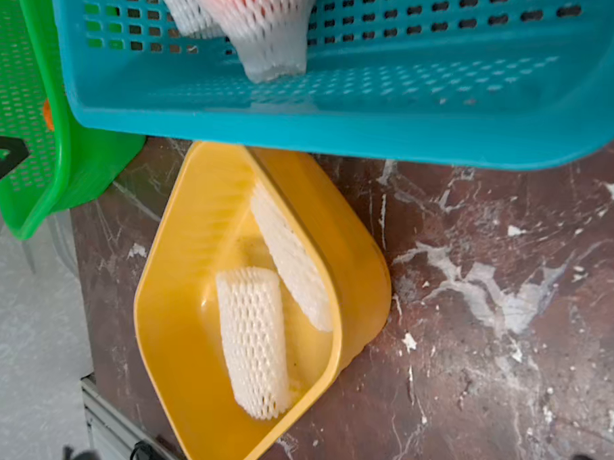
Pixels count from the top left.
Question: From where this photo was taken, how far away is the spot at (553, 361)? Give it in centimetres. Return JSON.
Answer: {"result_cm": 21.9}

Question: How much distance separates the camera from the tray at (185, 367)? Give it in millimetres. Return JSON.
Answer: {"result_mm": 410}

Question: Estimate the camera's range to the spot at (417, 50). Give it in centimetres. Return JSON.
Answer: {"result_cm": 23.4}

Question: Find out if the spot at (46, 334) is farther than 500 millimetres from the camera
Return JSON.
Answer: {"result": true}

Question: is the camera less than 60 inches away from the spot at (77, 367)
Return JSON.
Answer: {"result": true}

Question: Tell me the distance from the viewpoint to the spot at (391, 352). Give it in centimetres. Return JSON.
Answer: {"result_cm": 29.2}

